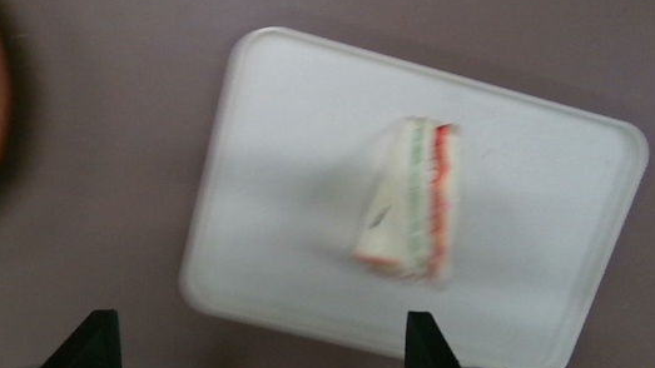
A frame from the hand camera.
<question>The sandwich, left or right of the fingertips, and how much?
A: right 11 centimetres
B: left 11 centimetres</question>
<answer>A</answer>
<question>What is the distance that the fingertips are from the tray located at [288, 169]?
A: 28 centimetres
B: 18 centimetres</question>
<answer>A</answer>
<question>distance camera the sandwich
A: 44 centimetres
B: 70 centimetres
C: 170 centimetres
D: 109 centimetres</question>
<answer>A</answer>
